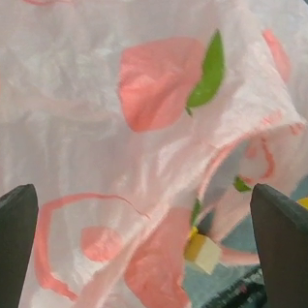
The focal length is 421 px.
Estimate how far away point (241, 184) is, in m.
0.403
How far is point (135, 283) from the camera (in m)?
0.278
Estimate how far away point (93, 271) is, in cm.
25.5
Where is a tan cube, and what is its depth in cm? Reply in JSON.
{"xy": [203, 251], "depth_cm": 42.8}
